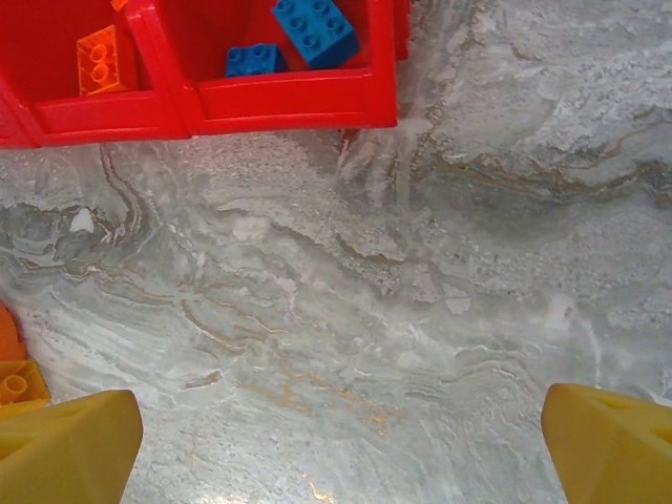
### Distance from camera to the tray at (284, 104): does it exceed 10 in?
no

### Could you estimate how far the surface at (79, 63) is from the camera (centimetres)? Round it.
28 cm

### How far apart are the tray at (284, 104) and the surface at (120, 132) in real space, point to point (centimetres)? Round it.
11 cm

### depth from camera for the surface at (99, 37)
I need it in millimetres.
282 mm

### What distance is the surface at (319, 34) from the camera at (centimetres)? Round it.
23 cm

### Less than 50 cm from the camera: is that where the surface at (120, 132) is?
yes

